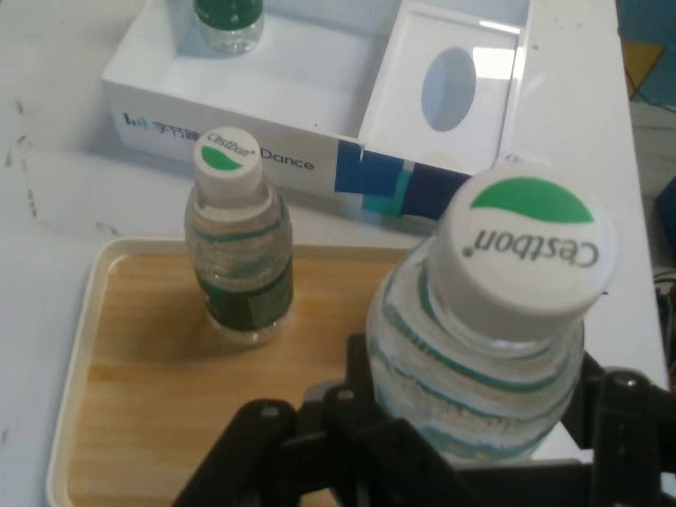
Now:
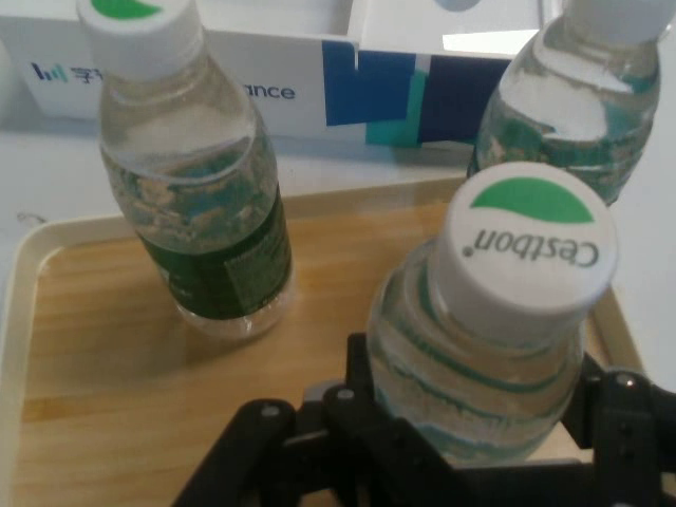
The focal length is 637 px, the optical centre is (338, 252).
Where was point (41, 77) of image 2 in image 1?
[128, 123]
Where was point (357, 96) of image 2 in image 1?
[359, 177]
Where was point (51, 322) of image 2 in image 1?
[114, 310]
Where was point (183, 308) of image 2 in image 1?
[211, 316]
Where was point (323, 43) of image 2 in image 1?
[339, 141]
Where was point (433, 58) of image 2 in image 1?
[416, 164]
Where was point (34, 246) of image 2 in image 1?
[109, 253]
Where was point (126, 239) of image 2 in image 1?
[176, 256]
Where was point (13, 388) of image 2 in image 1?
[84, 354]
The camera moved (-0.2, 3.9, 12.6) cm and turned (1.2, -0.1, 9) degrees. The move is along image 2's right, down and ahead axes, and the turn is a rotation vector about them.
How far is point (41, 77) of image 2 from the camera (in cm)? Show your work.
In image 1: (128, 123)
Lens distortion: small
Without the rotation = (128, 123) rotated by (-1.2, 0.1, -9) degrees = (113, 171)
Disparity in y = 171 - 77 = 94 px
Pixels from centre = 171 - 252 = -81 px
Depth = (focal length · move down - pixels from centre · move ahead) / disparity = (637 · 3.9 - (-81) · 12.6) / 94 = (2484.3 - (-1020.6)) / 94 = 3504.9 / 94 = 37.3 cm
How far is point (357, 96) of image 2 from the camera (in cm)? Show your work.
In image 1: (359, 177)
Lens distortion: small
Without the rotation = (359, 177) rotated by (-1.2, 0.1, -9) degrees = (349, 188)
Disparity in y = 188 - 96 = 92 px
Pixels from centre = 188 - 252 = -64 px
Depth = (focal length · move down - pixels from centre · move ahead) / disparity = (637 · 3.9 - (-64) · 12.6) / 92 = (2484.3 - (-806.4)) / 92 = 3290.7 / 92 = 35.8 cm
